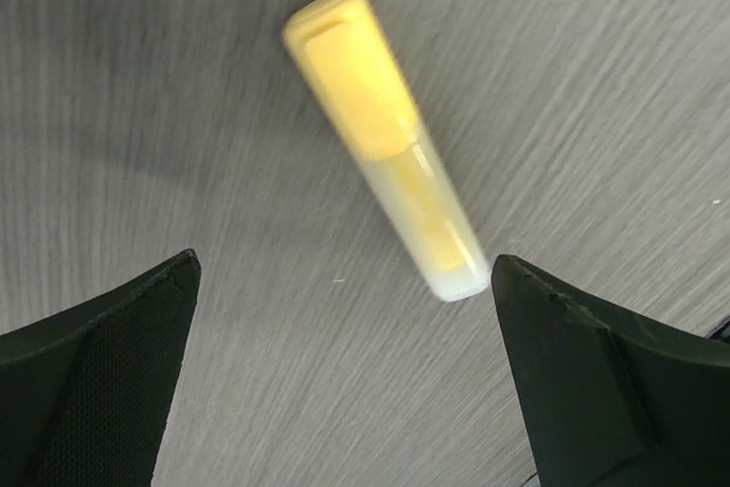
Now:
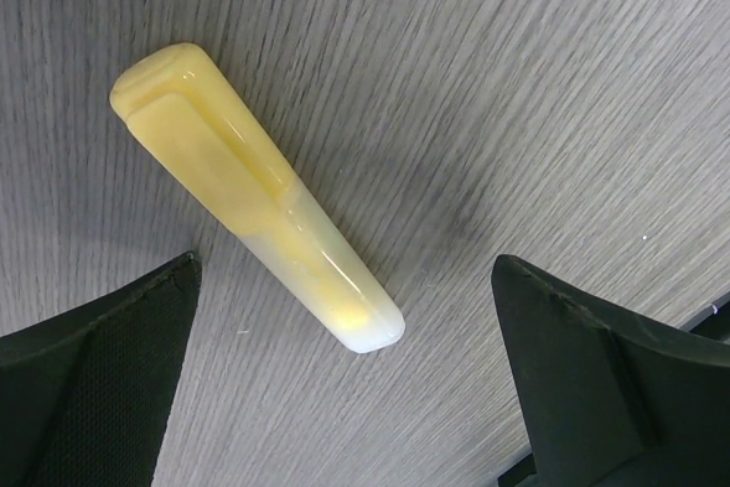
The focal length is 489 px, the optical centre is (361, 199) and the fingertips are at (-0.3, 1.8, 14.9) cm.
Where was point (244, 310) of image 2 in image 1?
[344, 256]
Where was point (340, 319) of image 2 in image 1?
[436, 260]
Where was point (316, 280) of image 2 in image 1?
[423, 217]
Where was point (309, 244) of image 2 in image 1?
[424, 180]
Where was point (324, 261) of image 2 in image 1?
[434, 198]
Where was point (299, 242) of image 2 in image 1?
[416, 176]
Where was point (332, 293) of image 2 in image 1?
[434, 232]
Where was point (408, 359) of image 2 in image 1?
[483, 322]
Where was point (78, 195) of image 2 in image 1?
[226, 129]
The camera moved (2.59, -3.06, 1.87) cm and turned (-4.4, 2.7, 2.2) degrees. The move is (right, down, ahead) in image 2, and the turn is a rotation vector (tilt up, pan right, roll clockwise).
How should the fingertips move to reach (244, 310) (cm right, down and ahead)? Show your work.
Same point in image 1: (344, 256)
Lens distortion: small
Corrected for the turn = (344, 256) rotated by (4.4, -2.7, -2.2) degrees = (323, 219)
Parallax in y = 219 − 310 = -91 px
Pixels from centre = 219 − 199 = 20 px
Depth = (focal length × move down − pixels from centre × move ahead) ÷ parallax = (489 × (-3.06) − 20 × 1.87) ÷ (-91) = (-1496.34 − 37.4) ÷ (-91) = -1533.74 ÷ (-91) = 16.9 cm
Right of the camera = (x − centre x) × depth ÷ focal length = (244 − 361) × 16.9 ÷ 489 = -4.0 cm
Down from the camera = (y − centre y) × depth ÷ focal length = (310 − 199) × 16.9 ÷ 489 = 3.8 cm
From the fingertips = (right, down, depth) − fingertips = (-4.0, 3.8, 16.9) − (-0.3, 1.8, 14.9) = (-3.7, 2.0, 2.0) cm
Between the fingers? no
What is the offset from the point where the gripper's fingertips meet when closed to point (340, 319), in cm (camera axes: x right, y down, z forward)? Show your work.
Same point in image 1: (436, 260)
Lens distortion: small
Corrected for the turn = (436, 260) rotated by (4.4, -2.7, -2.2) degrees = (414, 219)
Parallax in y = 219 − 319 = -100 px
Pixels from centre = 219 − 199 = 20 px
Depth = (focal length × move down − pixels from centre × move ahead) ÷ parallax = (489 × (-3.06) − 20 × 1.87) ÷ (-100) = (-1496.34 − 37.4) ÷ (-100) = -1533.74 ÷ (-100) = 15.3 cm
Right of the camera = (x − centre x) × depth ÷ focal length = (340 − 361) × 15.3 ÷ 489 = -0.7 cm
Down from the camera = (y − centre y) × depth ÷ focal length = (319 − 199) × 15.3 ÷ 489 = 3.8 cm
From the fingertips = (right, down, depth) − fingertips = (-0.7, 3.8, 15.3) − (-0.3, 1.8, 14.9) = (-0.4, 2.0, 0.4) cm
Between the fingers? maybe
